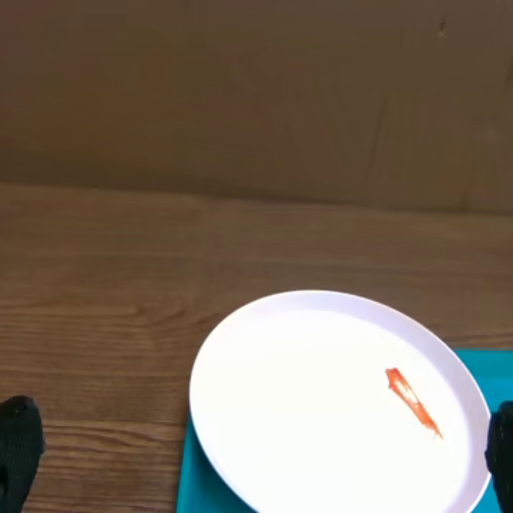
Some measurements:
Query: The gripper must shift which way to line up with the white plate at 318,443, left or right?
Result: Right
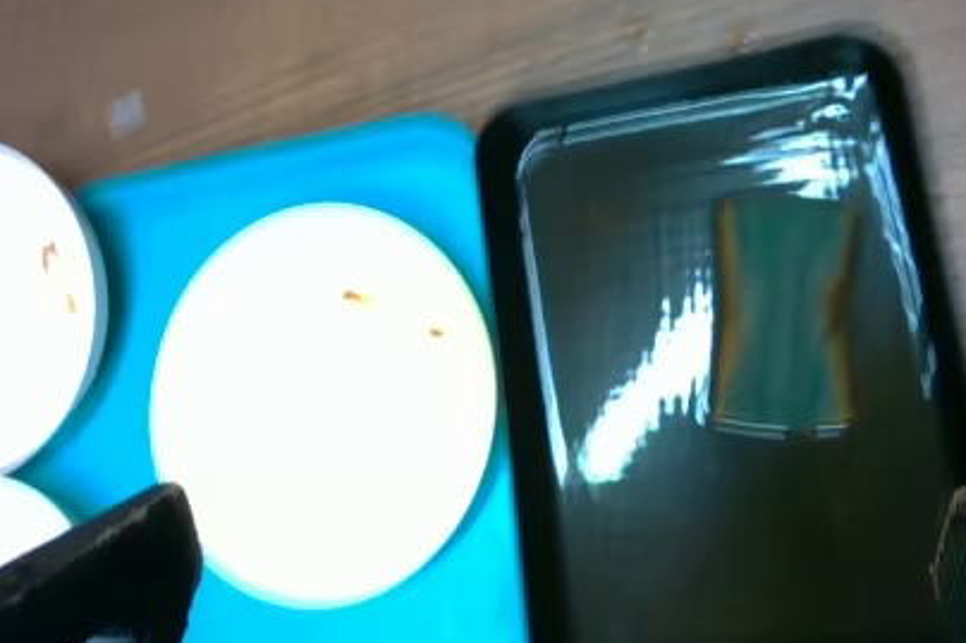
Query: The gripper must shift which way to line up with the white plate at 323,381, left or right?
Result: Left
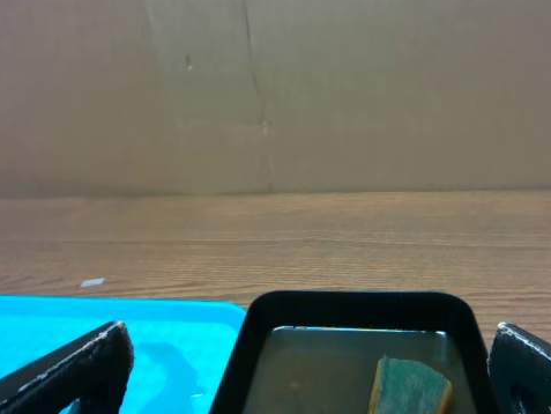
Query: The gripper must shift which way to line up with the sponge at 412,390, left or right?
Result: Right
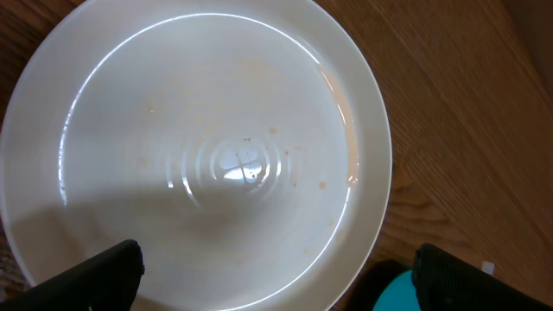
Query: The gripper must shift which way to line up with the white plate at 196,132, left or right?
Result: Left
